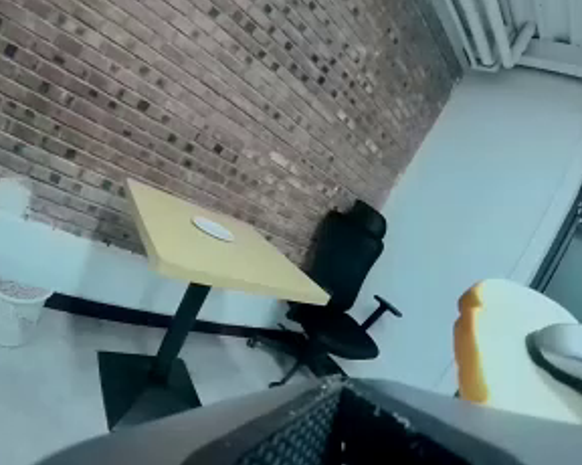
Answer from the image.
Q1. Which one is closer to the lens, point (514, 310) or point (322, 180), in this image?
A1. Point (514, 310)

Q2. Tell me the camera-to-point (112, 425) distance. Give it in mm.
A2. About 929 mm

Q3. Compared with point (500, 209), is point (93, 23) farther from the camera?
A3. No

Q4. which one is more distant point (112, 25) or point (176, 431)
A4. Point (112, 25)

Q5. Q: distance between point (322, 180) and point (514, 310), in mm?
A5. About 1765 mm

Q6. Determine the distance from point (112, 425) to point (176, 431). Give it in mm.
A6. About 1228 mm

